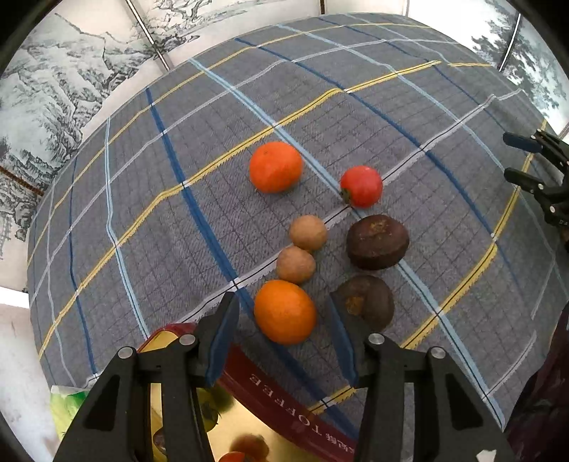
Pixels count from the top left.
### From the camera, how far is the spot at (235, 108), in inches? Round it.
Close to 8in.

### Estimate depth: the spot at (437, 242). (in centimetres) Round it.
Close to 14cm.

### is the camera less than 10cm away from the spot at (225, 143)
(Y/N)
N

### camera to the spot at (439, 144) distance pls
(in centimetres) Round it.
Approximately 16cm.

